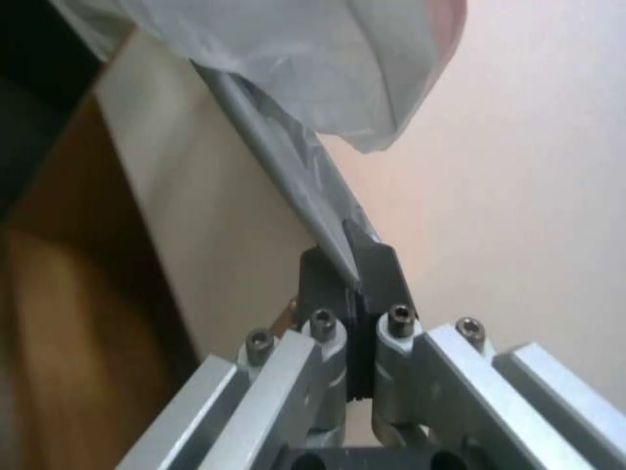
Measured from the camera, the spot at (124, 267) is 61.6 cm away.
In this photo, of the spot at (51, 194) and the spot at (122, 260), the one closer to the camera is the spot at (51, 194).
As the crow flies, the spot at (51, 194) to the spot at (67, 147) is 7.2 cm.
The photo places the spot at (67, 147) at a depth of 46.2 cm.
